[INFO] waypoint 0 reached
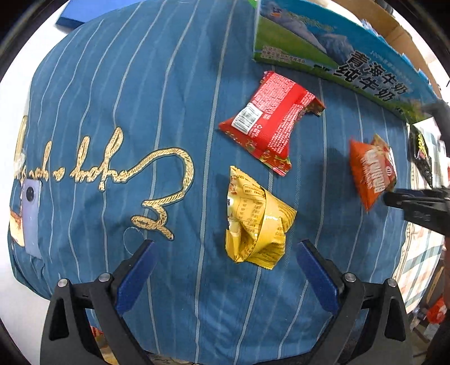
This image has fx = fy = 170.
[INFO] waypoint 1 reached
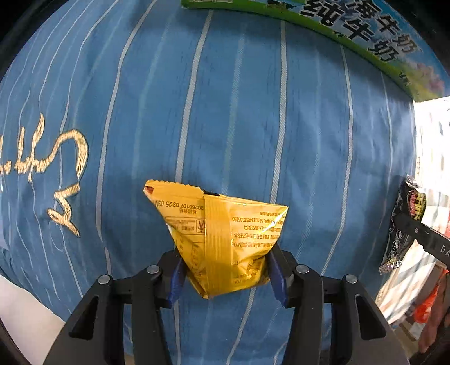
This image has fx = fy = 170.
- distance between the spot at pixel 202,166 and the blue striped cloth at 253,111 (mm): 58
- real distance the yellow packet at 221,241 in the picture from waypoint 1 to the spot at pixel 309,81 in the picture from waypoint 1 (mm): 155
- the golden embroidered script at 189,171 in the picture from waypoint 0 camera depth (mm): 193
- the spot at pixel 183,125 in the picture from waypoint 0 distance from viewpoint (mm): 192
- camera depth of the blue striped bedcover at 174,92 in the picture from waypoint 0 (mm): 191
